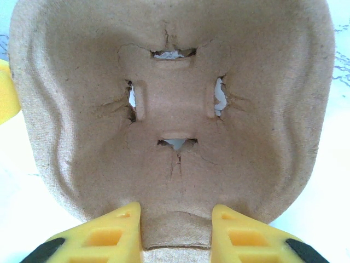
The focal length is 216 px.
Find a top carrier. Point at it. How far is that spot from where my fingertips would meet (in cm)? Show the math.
Where the fingertips would meet: pixel (176, 216), depth ≈ 9.3 cm
Top carrier: pixel (175, 109), depth ≈ 11.2 cm
Forward = object depth − fingertip depth = 11.2 − 9.3 = 1.9 cm
Right of the fingertips ≈ 0.0 cm
Down from the fingertips ≈ -4.8 cm
Straight-line distance = √(forward² + right² + down²) = √(1.9² + 0.0² + (-4.8)²) = 5.2 cm
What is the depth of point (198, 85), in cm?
10.7
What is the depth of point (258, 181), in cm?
8.7
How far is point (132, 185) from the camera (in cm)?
9.9
